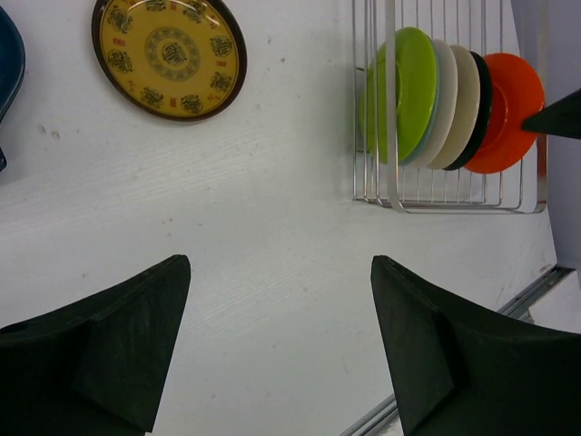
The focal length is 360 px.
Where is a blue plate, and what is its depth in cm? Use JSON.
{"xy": [9, 84], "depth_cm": 27.4}
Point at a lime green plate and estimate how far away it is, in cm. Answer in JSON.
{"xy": [416, 64], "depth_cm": 35.9}
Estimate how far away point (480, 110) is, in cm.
40.2
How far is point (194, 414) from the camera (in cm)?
38.2
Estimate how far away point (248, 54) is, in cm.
41.0
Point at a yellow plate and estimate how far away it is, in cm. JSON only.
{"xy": [172, 54], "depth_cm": 36.4}
